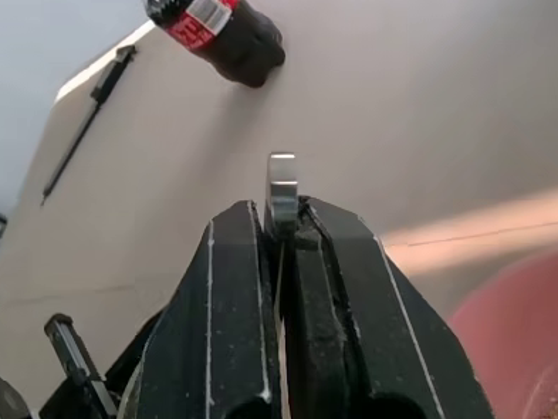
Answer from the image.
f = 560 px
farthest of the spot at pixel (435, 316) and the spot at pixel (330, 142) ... The spot at pixel (330, 142).
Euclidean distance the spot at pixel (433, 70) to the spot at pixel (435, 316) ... 307 mm.
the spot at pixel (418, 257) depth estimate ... 302 mm.
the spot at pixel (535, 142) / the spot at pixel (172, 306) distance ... 259 mm.
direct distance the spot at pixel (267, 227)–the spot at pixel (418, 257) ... 227 mm.
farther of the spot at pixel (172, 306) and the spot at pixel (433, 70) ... The spot at pixel (433, 70).
